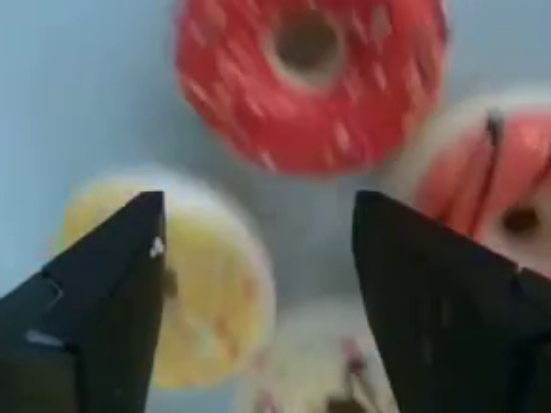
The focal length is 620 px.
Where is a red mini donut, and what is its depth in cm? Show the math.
Position in the image: (311, 21)
Edges: (178, 39), (445, 39)
Size in the image = 445 - 178 = 267 px
True size ≈ 4.6 cm
Distance = focal length × true size / size in the image = 620 × 4.6 / 267 = 10.7 cm
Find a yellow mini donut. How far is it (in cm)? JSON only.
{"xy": [218, 315], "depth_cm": 11.9}
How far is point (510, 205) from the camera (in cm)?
10.6
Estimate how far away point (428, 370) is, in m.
0.079
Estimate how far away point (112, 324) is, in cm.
7.0
